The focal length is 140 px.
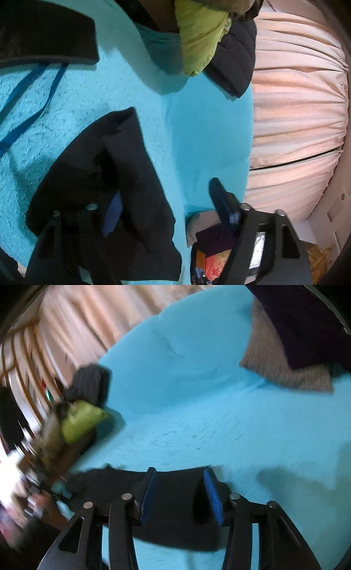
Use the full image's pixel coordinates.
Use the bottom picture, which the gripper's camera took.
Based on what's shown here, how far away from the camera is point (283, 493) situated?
5.61 inches

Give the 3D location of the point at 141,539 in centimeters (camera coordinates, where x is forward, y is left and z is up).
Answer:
(18.0, 6.6, -18.2)

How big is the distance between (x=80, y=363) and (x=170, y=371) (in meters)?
1.202

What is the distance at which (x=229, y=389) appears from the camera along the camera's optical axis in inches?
20.40

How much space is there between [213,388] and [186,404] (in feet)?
0.459

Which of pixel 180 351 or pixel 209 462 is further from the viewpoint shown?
pixel 180 351

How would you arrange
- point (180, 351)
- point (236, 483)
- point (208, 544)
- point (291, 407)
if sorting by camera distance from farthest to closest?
1. point (180, 351)
2. point (291, 407)
3. point (236, 483)
4. point (208, 544)

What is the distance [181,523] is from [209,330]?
0.653m

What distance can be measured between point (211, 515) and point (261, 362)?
0.449m

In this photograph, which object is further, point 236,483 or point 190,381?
point 190,381

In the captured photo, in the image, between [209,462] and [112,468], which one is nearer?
[209,462]

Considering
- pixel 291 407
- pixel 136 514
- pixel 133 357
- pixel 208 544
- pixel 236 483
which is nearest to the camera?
pixel 136 514

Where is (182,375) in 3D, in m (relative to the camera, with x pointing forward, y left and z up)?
(0.571, -0.013, 0.272)

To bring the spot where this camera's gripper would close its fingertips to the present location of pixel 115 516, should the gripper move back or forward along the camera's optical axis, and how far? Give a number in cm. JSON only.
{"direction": "back", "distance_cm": 7.0}

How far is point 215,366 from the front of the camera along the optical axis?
50.7 centimetres

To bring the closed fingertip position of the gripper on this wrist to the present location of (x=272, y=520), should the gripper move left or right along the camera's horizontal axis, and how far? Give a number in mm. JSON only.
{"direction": "right", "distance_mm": 51}

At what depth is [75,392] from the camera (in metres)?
0.828

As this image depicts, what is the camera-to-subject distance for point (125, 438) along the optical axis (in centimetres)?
60.8

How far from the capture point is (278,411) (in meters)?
0.275

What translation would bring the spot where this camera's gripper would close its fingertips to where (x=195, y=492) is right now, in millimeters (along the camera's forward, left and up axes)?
(91, -28, -62)

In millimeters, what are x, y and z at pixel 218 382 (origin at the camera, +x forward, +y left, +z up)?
(534, -169, 227)

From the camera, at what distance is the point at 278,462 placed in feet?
0.606

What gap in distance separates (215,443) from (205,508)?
15.7cm

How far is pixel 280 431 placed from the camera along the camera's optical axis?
23.1 centimetres

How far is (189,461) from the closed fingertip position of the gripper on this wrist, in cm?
16.9

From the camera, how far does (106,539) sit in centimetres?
19.6

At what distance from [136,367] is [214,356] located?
0.396m
